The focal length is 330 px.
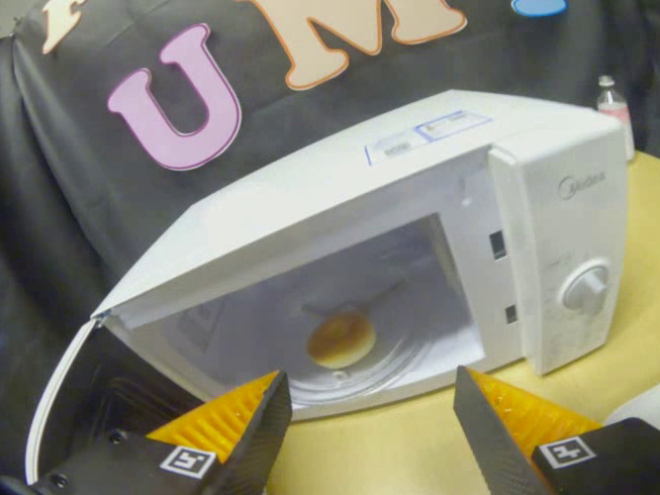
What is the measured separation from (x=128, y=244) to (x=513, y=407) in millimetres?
884

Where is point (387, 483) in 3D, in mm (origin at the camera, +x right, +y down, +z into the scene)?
(47, 265, 232)

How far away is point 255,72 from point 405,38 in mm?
278

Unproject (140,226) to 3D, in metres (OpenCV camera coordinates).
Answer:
(-0.482, -0.056, 0.716)

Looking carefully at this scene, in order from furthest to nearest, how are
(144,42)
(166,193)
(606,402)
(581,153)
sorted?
(166,193)
(144,42)
(606,402)
(581,153)

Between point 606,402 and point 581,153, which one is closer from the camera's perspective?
point 581,153

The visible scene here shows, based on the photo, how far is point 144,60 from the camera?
475 mm

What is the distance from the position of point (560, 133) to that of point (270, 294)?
46.5cm

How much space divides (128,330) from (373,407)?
276 mm

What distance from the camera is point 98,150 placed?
598 mm

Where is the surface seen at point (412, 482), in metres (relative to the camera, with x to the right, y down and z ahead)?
(0.070, 0.257, 0.223)

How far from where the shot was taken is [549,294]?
0.18 metres

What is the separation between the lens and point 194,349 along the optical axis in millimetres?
326

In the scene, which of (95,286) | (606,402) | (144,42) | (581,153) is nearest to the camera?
(581,153)

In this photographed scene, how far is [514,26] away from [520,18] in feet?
0.10

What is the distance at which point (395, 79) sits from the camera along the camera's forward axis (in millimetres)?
497

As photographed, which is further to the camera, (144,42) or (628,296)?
(144,42)

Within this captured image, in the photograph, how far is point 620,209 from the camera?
0.464 feet

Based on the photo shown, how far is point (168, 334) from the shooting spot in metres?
0.30

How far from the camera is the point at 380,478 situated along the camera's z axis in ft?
0.79

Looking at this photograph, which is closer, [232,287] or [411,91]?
[232,287]

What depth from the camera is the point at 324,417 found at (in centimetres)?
34.2

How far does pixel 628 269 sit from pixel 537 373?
21.2 centimetres
